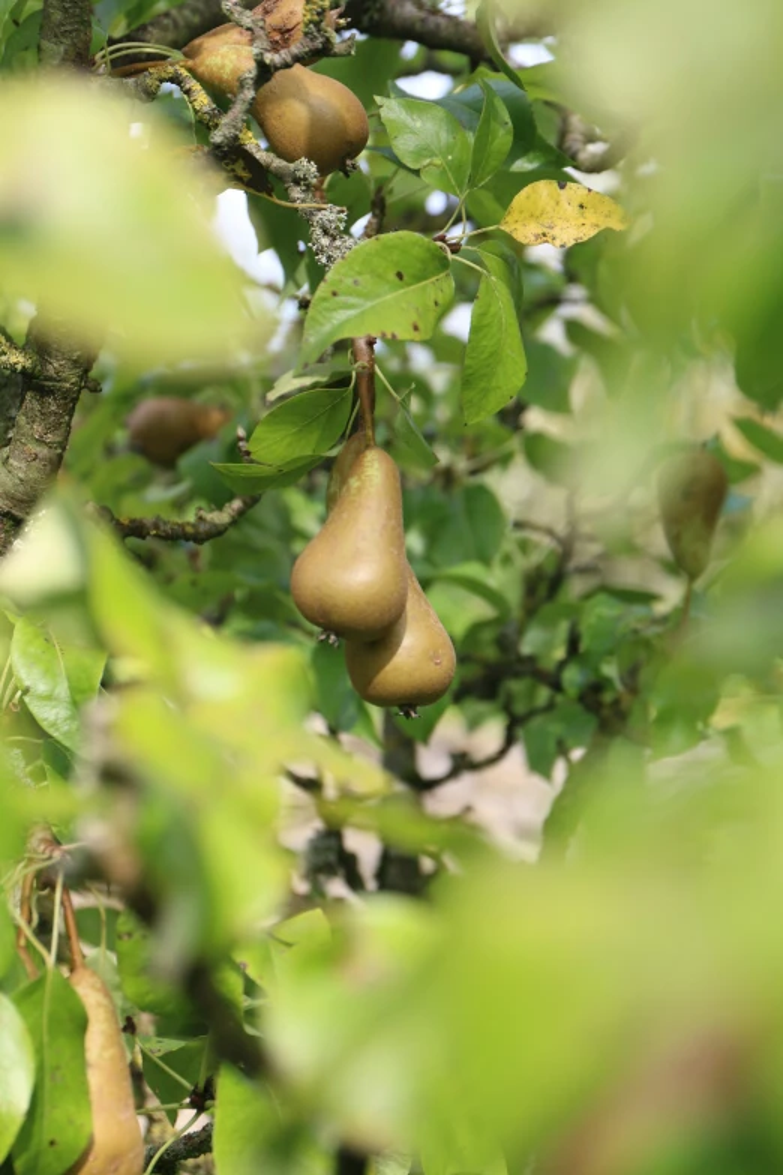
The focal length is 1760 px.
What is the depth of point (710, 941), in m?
0.52
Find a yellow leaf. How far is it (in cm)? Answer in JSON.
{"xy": [560, 213], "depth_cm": 102.2}
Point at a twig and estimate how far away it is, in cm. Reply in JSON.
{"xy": [182, 527], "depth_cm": 113.8}
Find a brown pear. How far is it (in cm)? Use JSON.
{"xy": [357, 555], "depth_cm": 96.3}
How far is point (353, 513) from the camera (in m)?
0.98
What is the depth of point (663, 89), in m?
0.52
